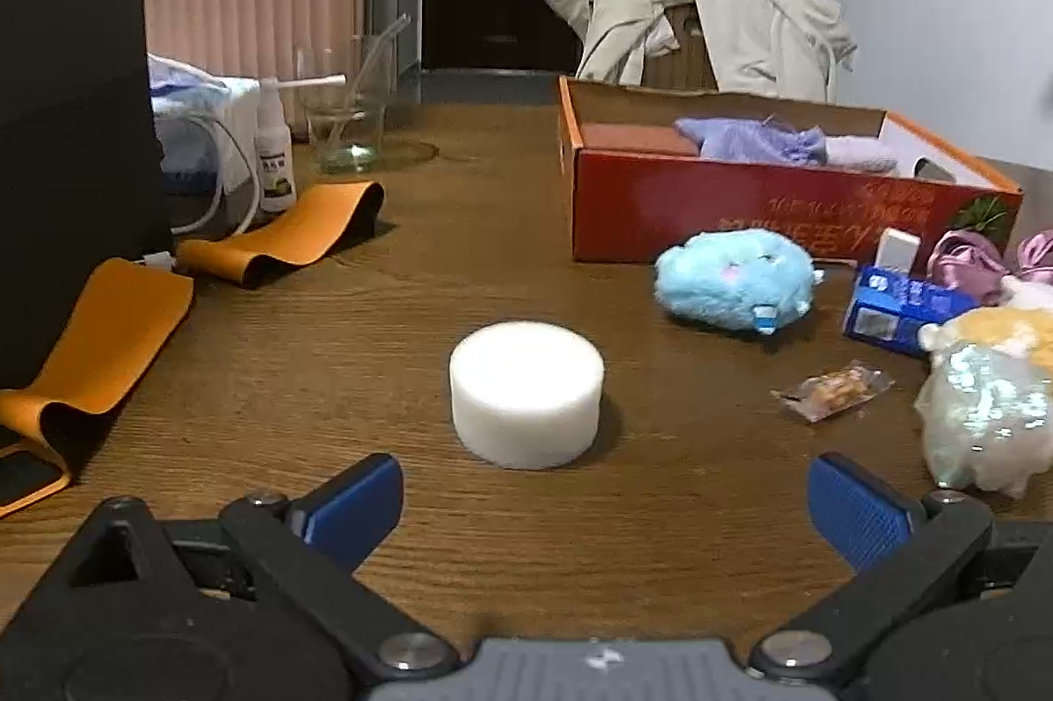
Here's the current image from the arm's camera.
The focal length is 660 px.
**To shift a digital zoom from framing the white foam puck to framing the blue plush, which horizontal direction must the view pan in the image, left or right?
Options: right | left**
right

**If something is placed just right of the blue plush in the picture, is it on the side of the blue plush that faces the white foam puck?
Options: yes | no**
no

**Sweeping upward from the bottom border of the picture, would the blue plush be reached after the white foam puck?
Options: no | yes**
yes

